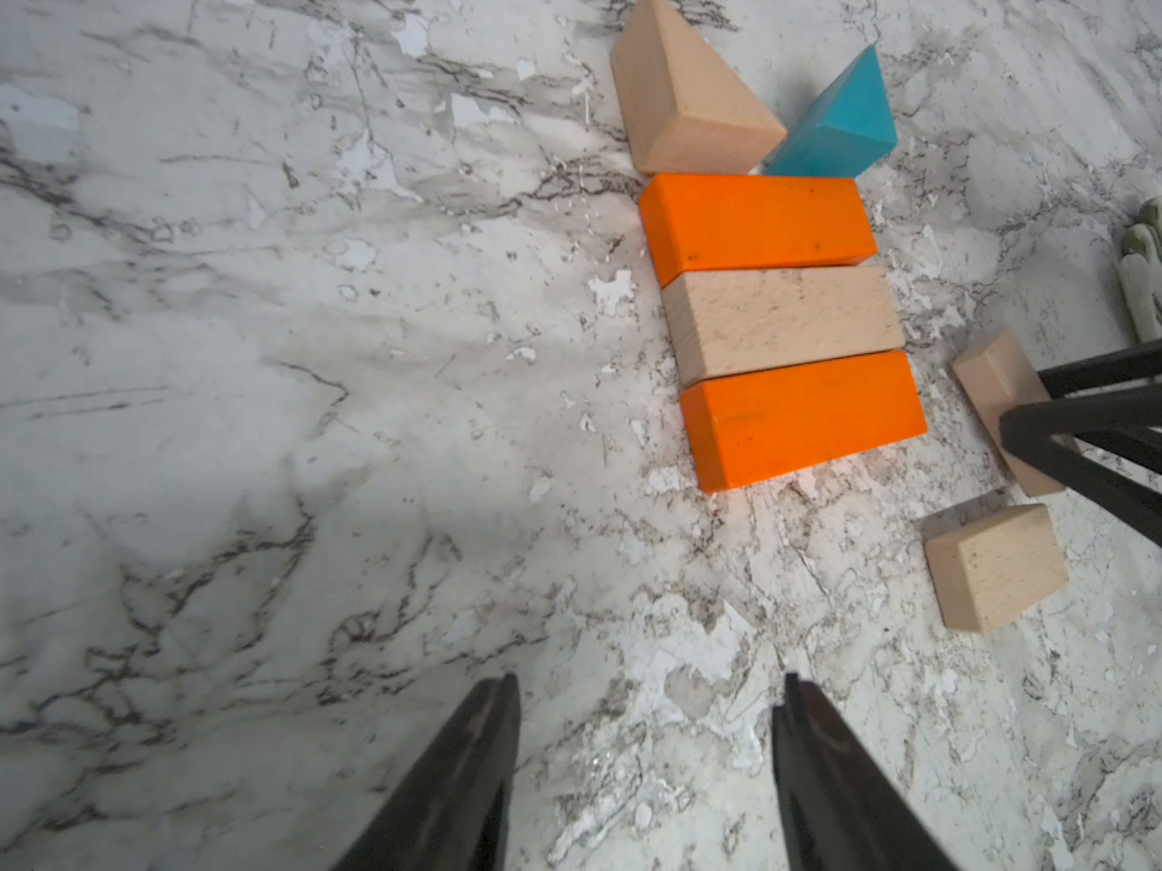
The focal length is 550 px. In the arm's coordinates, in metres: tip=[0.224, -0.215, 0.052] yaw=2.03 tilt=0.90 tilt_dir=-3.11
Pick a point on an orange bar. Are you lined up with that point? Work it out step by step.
Orange bar: pixel (773, 422)
Where the gripper would land if lowered vertically: (555, 665)
Offset right in the image ≈ 0.057 m
Offset up in the image ≈ 0.058 m
Image right, in the arm's axes = (cos(yaw), sin(yaw)) = (cos(2.03), sin(2.03)) = (-0.443, 0.896)
Image up, in the arm's axes = (-sin(yaw), cos(yaw)) = (-0.896, -0.443)
Move = offset right × image right + offset up × image up = 0.057 × (-0.443, 0.896) + 0.058 × (-0.896, -0.443) = (-0.077, 0.025) m
New position = tip + move = (0.224, -0.215) + (-0.077, 0.025) = (0.147, -0.190) m
Distance to move = √((-0.077)² + 0.025²) = 0.081 m
Lined up (within 0.02 m)? 0.081 ≥ 0.02, so no
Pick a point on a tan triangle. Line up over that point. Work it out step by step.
Tan triangle: pixel (696, 121)
Where the gripper would land if lowered vertically: (555, 665)
Offset right in the image ≈ 0.023 m
Offset up in the image ≈ 0.132 m
Image right, in the arm's axes = (cos(yaw), sin(yaw)) = (cos(2.03), sin(2.03)) = (-0.443, 0.896)
Image up, in the arm's axes = (-sin(yaw), cos(yaw)) = (-0.896, -0.443)
Move = offset right × image right + offset up × image up = 0.023 × (-0.443, 0.896) + 0.132 × (-0.896, -0.443) = (-0.128, -0.038) m
New position = tip + move = (0.224, -0.215) + (-0.128, -0.038) = (0.096, -0.253) m
Distance to move = √((-0.128)² + (-0.038)²) = 0.134 m
Lined up before moving (within 0.02 m)? 0.134 ≥ 0.02, so no
